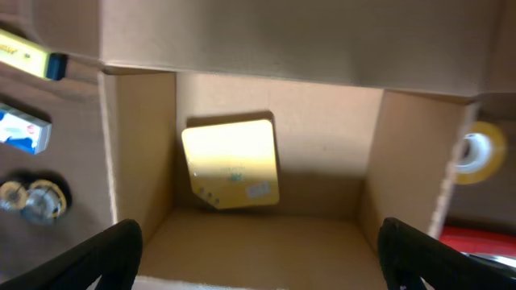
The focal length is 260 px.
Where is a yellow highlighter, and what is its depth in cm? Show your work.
Location: (24, 55)
Opposite edges: (24, 71), (35, 43)
Apparent span = sqrt((35 - 24)**2 + (71 - 43)**2) = 30 px
Real span ~ 2.5 cm
Depth = focal length * real span / apparent span = 260 * 2.5 / 30 = 21.7 cm
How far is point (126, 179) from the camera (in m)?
0.162
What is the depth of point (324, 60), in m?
0.128
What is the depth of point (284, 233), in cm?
22.8
